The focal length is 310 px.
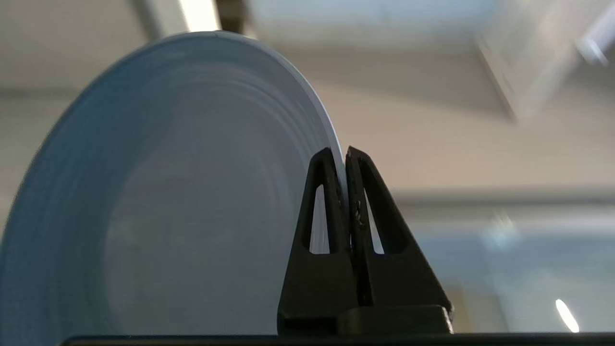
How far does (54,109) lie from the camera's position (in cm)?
46.8

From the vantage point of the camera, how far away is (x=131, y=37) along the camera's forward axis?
0.402m

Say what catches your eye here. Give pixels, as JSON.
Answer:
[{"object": "light-blue plate", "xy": [183, 191]}]
